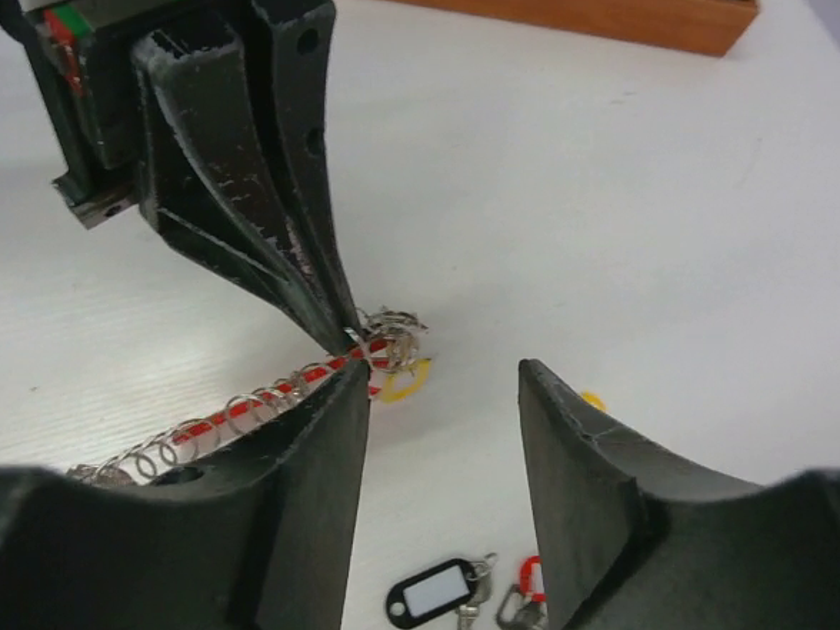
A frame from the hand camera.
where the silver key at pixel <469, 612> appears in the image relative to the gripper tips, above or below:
below
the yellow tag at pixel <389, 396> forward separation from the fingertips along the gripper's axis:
7.6 centimetres
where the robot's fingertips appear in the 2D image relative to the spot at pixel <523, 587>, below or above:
above
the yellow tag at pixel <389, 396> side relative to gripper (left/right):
left
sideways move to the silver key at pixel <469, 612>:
right by 1.1 centimetres
